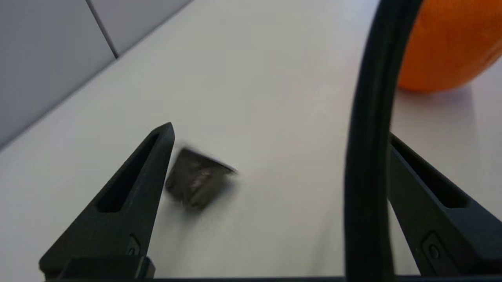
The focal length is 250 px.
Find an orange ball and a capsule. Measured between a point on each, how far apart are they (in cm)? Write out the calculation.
Orange ball: at (451, 42), depth ≈ 14.4 cm
Capsule: at (197, 180), depth ≈ 13.4 cm
Gap across the image ≈ 16.3 cm
Depth gap = 14.4 - 13.4 = 1.0 cm
Distance = sqrt(gap across the image^2 + depth gap^2) = sqrt(16.3^2 + 1.0^2) = 16.3 cm
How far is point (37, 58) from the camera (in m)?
0.176
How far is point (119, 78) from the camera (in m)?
0.216
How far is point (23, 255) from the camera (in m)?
0.129
